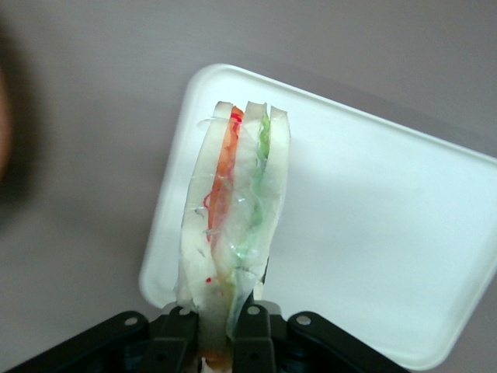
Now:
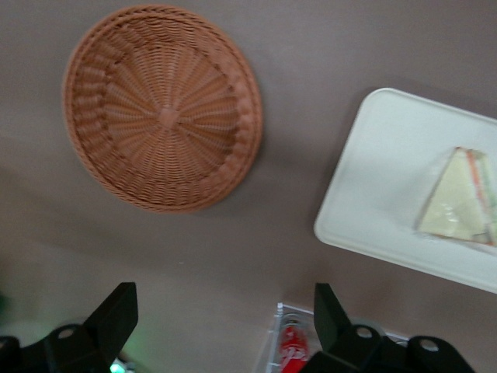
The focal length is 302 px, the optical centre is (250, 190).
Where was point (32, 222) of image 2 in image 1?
out of view
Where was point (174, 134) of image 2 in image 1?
out of view
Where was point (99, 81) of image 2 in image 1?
out of view
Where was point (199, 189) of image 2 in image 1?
out of view
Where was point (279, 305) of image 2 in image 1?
out of view
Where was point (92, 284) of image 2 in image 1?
out of view
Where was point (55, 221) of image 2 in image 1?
out of view
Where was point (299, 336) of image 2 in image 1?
out of view
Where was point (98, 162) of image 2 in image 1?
out of view
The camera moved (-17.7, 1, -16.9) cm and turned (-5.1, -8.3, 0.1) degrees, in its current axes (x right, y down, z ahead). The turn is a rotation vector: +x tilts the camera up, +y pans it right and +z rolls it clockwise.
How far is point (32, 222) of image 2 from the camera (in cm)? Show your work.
In image 1: out of view, so can't triangulate
Depth ≈ 58.0 cm
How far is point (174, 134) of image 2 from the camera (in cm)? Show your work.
In image 1: out of view, so can't triangulate
Depth ≈ 48.4 cm
